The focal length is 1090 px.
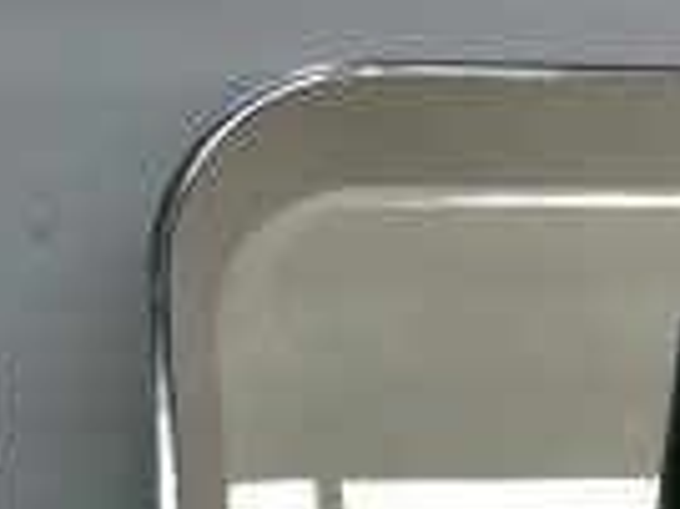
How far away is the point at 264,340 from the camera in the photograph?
0.142m

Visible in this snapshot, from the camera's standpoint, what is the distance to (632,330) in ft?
0.505

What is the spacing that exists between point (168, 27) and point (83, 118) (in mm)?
21

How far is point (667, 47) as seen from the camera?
179 millimetres

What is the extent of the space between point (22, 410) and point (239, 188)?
4.1 centimetres

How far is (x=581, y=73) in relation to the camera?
155 millimetres

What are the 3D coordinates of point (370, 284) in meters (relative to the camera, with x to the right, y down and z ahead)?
(0.004, 0.004, 0.149)

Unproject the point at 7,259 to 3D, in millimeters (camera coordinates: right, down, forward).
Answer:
(-44, 1, 140)

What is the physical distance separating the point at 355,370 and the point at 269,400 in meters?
0.012

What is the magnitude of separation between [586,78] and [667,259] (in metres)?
0.029

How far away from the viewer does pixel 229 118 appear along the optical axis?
5.49 inches

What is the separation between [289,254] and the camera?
0.488 feet

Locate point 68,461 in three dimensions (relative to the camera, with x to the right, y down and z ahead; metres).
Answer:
(-0.033, 0.025, 0.130)

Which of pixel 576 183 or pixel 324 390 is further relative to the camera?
pixel 576 183

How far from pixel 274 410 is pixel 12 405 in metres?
0.033

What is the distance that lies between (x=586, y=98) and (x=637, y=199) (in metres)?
0.017

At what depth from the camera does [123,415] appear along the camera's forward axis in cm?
13.4

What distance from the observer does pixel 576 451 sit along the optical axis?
0.472 feet

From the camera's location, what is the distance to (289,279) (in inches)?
5.78
